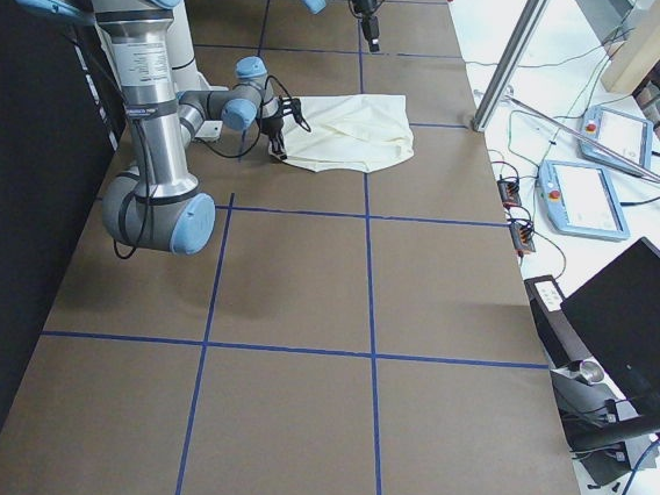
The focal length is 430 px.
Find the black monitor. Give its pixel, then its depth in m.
(617, 309), 0.864 m
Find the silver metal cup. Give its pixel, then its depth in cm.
(592, 372), 106.2 cm
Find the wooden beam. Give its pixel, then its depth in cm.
(631, 61), 161.3 cm
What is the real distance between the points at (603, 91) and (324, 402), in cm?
169.9
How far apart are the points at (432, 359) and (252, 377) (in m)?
0.420
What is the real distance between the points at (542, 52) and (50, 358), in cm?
216.6
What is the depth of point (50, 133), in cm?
107.4
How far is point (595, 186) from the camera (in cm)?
141.6
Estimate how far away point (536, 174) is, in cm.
146.2
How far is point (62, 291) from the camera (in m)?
1.107
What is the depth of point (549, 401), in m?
0.950
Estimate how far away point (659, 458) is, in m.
0.964
